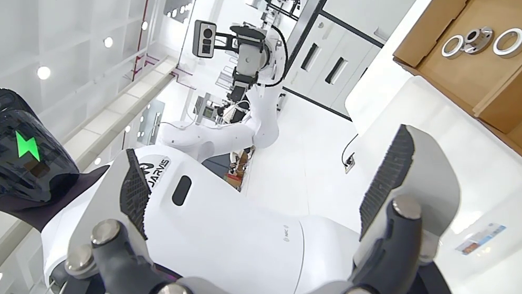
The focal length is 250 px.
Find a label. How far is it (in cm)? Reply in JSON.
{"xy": [490, 230], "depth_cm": 32.8}
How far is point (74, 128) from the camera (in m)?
5.73
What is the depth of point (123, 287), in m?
0.06
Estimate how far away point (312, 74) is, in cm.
111.4
